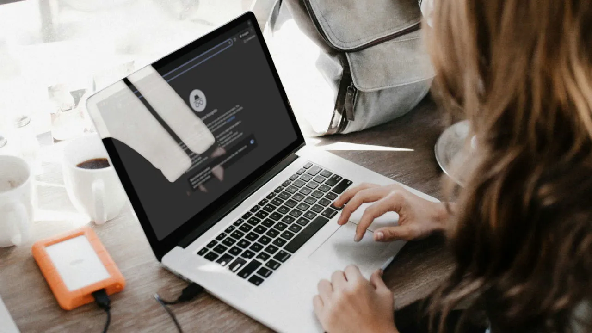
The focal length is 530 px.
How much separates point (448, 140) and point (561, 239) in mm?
451

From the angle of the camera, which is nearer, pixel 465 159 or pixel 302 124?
pixel 465 159

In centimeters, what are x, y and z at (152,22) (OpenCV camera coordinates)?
(-28, -28, 105)

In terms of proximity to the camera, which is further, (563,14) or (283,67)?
(283,67)

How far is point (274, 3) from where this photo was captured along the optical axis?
1028 millimetres

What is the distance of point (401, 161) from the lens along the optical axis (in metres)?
0.98

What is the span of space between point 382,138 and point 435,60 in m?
0.40

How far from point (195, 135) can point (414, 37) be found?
47cm

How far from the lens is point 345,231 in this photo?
80 centimetres

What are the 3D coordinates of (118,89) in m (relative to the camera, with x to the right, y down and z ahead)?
(-0.24, -0.10, 0.72)

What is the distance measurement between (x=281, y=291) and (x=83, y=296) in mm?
255

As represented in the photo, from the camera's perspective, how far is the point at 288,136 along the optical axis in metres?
0.93

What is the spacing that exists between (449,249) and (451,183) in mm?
89

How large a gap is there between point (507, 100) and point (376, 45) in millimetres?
429

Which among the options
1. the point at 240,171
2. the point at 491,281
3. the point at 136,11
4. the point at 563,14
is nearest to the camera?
the point at 563,14

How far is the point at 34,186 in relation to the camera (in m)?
0.77

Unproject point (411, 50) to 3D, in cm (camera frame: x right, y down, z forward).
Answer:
(22, -22, 100)

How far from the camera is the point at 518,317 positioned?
0.61 metres

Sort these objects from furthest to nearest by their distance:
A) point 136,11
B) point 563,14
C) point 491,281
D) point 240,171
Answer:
1. point 136,11
2. point 240,171
3. point 491,281
4. point 563,14

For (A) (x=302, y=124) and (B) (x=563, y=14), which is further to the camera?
(A) (x=302, y=124)

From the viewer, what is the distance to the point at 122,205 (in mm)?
835

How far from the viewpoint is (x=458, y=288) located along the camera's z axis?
2.15 ft

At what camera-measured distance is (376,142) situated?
1.03 meters
